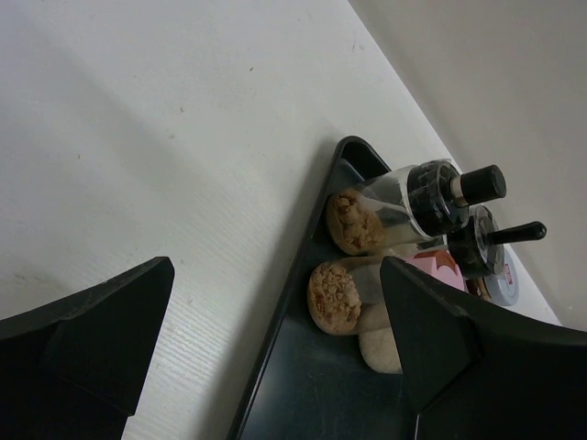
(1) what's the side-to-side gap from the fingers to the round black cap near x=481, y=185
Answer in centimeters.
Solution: right by 14.1 centimeters
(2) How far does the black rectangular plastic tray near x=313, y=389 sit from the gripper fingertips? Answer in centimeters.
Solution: 17.0 centimeters
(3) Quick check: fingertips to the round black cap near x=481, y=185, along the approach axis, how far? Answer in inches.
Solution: 3.8 inches
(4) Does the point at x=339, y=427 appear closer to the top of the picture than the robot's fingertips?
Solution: no
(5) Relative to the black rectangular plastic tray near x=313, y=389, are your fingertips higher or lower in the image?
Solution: higher
